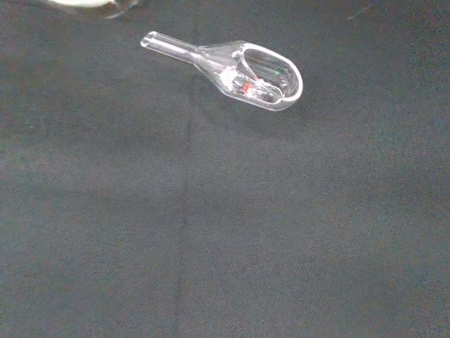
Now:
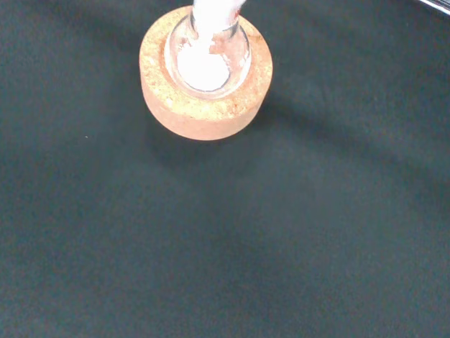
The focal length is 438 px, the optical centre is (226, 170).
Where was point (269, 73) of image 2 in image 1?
out of view
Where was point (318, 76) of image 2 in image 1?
out of view
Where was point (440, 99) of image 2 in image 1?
[108, 107]
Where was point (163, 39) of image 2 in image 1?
out of view
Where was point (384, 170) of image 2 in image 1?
[46, 209]
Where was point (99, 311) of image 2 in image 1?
out of view
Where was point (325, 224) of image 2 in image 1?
out of view
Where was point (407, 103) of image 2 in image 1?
[67, 123]
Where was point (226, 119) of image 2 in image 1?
out of view
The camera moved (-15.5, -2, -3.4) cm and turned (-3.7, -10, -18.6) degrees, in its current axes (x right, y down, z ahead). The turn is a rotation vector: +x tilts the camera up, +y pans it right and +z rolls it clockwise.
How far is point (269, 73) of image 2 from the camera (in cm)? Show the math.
Match in image 1: out of view, so can't triangulate
Depth by eye ≈ 26.1 cm
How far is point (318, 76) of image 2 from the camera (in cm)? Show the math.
Match in image 1: out of view, so can't triangulate
Depth by eye ≈ 29.9 cm
